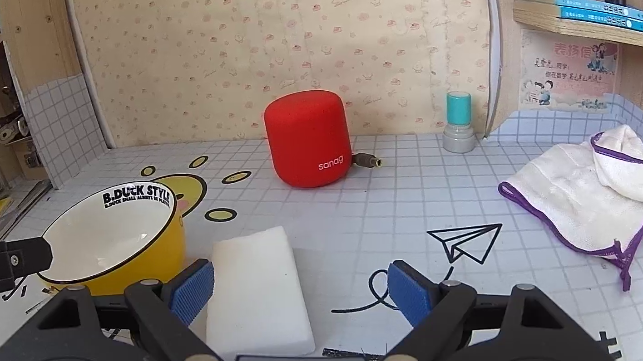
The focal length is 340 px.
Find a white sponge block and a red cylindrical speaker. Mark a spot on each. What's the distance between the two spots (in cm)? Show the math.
White sponge block: pixel (257, 311), depth ≈ 18.6 cm
Red cylindrical speaker: pixel (305, 124), depth ≈ 29.4 cm
Offset in the image plane ≈ 12.9 cm
Depth offset = 29.4 − 18.6 = 10.8 cm
Distance = √(offset in the image plane² + depth offset²) = √(12.9² + 10.8²) = 16.8 cm
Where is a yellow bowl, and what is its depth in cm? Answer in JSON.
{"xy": [119, 237], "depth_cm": 24.4}
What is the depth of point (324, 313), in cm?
19.9
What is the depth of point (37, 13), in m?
0.355
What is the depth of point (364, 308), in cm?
19.7
